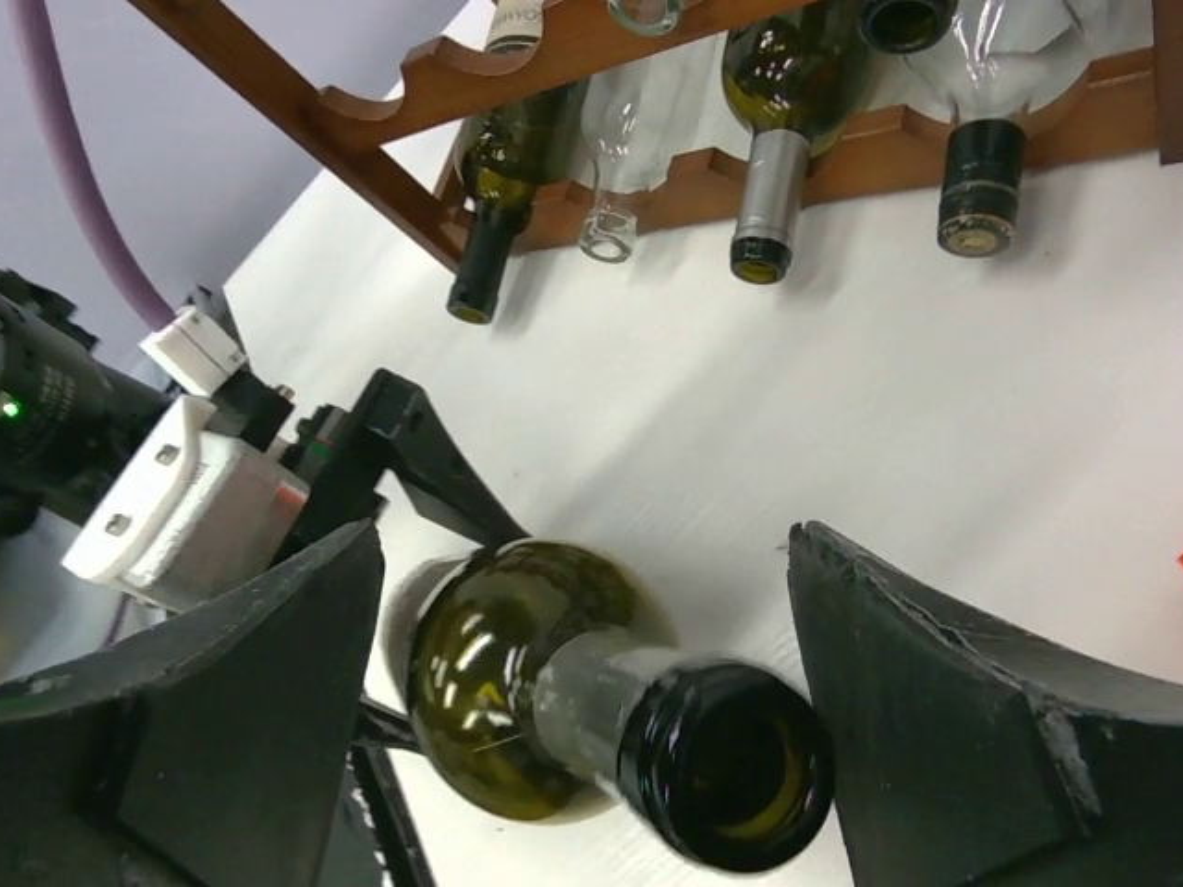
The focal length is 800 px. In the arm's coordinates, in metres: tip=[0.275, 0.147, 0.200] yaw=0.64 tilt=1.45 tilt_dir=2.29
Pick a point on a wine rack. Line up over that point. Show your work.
Wine rack: pixel (1135, 109)
Spot straight below the gripper: (866, 723)
Offset right in the picture ≈ 0.150 m
Offset up in the picture ≈ 0.206 m
Picture right, in the arm's axes = (cos(yaw), sin(yaw)) = (cos(0.64), sin(0.64)) = (0.802, 0.597)
Picture up, in the arm's axes = (-sin(yaw), cos(yaw)) = (-0.597, 0.802)
Move = offset right * picture right + offset up * picture up = 0.150 * (0.802, 0.597) + 0.206 * (-0.597, 0.802) = (-0.003, 0.255) m
Target = tip + move = (0.275, 0.147) + (-0.003, 0.255) = (0.272, 0.402) m
Distance to move = sqrt((-0.003)^2 + 0.255^2) = 0.255 m
Lined up already (within 0.02 m)? 0.255 >= 0.02, so no
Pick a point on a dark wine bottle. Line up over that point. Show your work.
Dark wine bottle: pixel (516, 139)
Spot straight below the gripper: (866, 723)
Offset right in the picture ≈ -0.137 m
Offset up in the picture ≈ 0.354 m
Picture right, in the arm's axes = (cos(yaw), sin(yaw)) = (cos(0.64), sin(0.64)) = (0.802, 0.597)
Picture up, in the arm's axes = (-sin(yaw), cos(yaw)) = (-0.597, 0.802)
Move = offset right * picture right + offset up * picture up = -0.137 * (0.802, 0.597) + 0.354 * (-0.597, 0.802) = (-0.321, 0.202) m
Target = tip + move = (0.275, 0.147) + (-0.321, 0.202) = (-0.046, 0.349) m
Distance to move = sqrt((-0.321)^2 + 0.202^2) = 0.379 m
Lined up already (within 0.02 m)? 0.379 >= 0.02, so no
